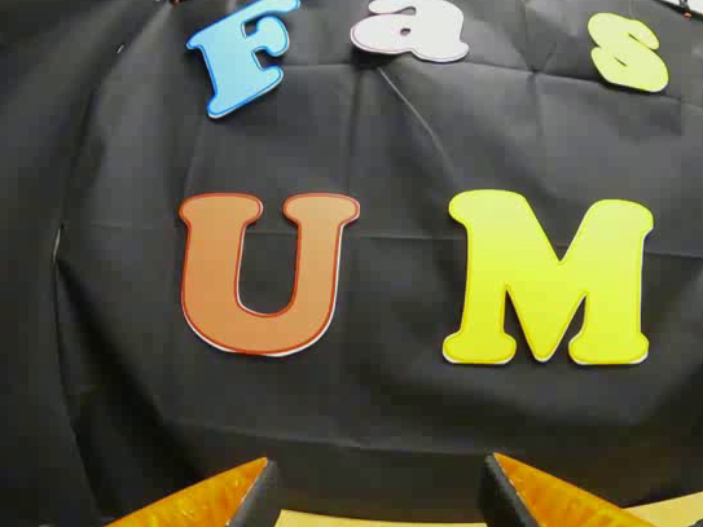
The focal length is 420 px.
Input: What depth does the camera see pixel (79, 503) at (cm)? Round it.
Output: 58cm
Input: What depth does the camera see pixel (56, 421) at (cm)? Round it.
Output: 61cm
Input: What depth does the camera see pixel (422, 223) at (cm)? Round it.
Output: 63cm
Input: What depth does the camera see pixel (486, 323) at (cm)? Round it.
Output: 57cm
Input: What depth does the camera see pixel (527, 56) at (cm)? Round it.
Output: 63cm
